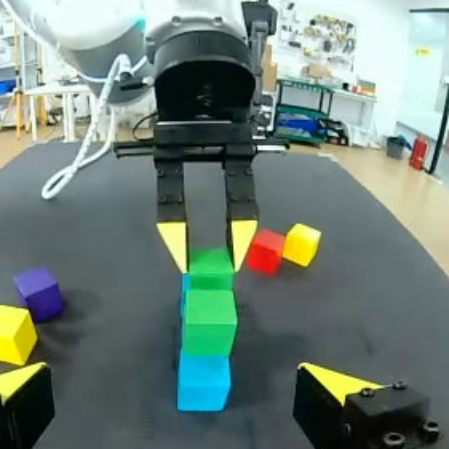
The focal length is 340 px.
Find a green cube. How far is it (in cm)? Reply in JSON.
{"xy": [210, 318], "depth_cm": 18.9}
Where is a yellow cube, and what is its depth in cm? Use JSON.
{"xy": [7, 329], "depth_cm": 20.3}
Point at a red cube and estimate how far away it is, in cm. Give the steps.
Location: (266, 246)
Opposite edges: (260, 270), (272, 232)
Size in the image = sqrt((272 - 260)^2 + (270 - 232)^2) = 40 px
True size: about 4.0 cm
Depth = focal length * true size / size in the image = 340 * 4.0 / 40 = 34.0 cm
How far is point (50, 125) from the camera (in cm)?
371.8
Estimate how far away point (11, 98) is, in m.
3.662
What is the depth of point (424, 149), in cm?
345.6
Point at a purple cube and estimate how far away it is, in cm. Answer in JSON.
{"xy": [35, 285], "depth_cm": 24.7}
